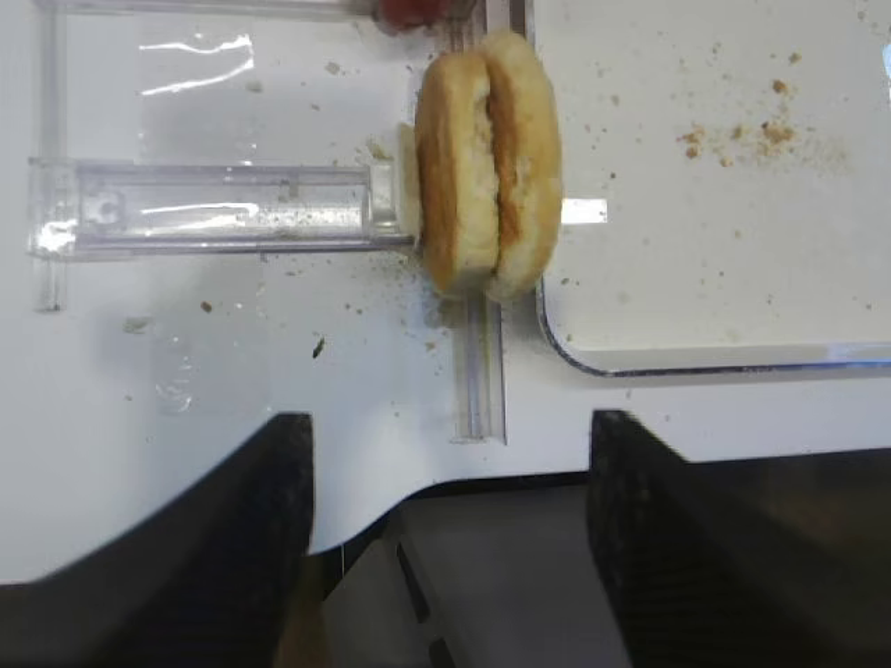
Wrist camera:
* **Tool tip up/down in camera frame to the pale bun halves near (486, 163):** up
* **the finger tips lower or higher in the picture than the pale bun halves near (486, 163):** lower
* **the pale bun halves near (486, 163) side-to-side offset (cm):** 1.3 right
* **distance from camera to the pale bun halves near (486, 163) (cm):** 21.7
